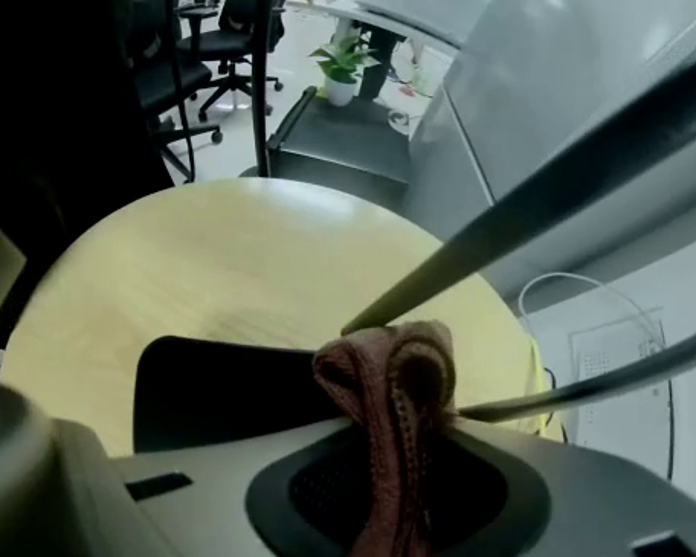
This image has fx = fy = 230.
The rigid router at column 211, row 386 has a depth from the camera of 122 millimetres.
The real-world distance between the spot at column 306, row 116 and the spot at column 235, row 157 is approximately 717 millimetres.
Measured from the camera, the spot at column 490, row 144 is 332 millimetres away.
